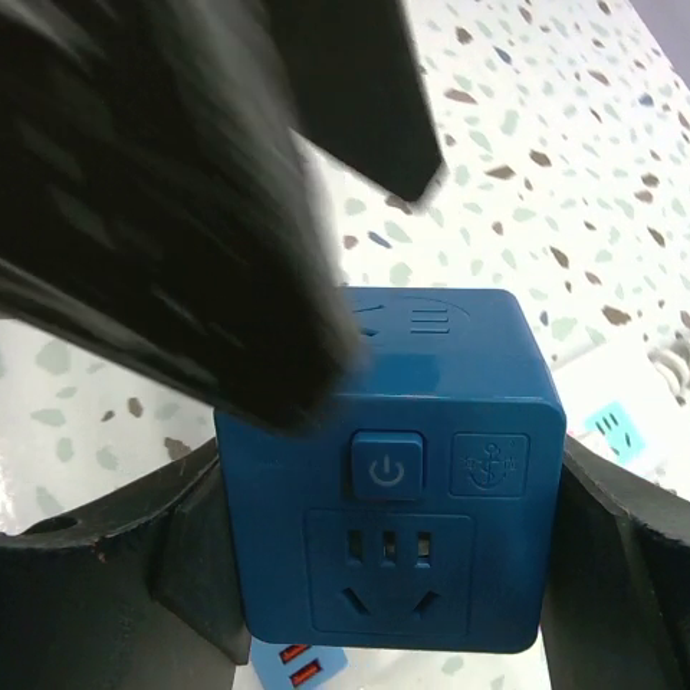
the power button @ (x=387, y=459)_width: 12 mm
the blue cube plug @ (x=391, y=528) camera depth: 99 mm
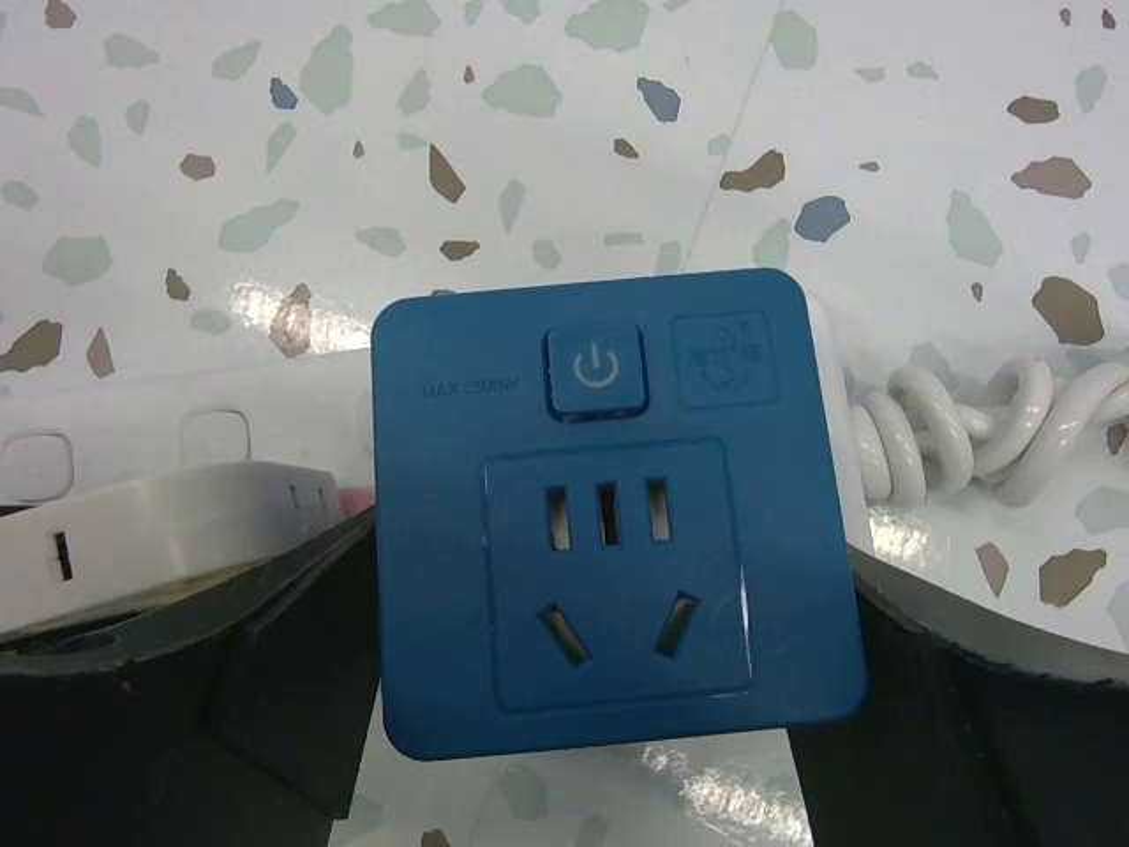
the blue cube plug @ (x=613, y=547)_width: 59 mm
the power strip @ (x=134, y=546) camera depth: 99 mm
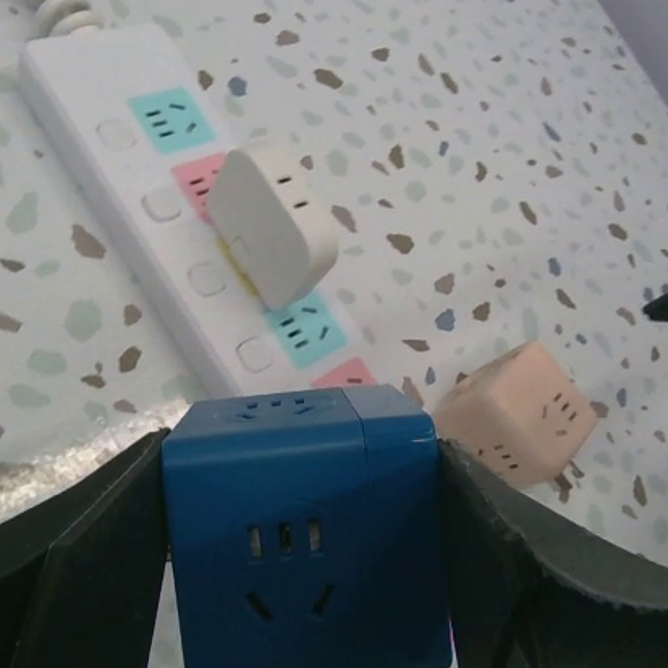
the white plug @ (x=277, y=230)_width: 66 mm
the white plug @ (x=277, y=230) camera depth: 264 mm
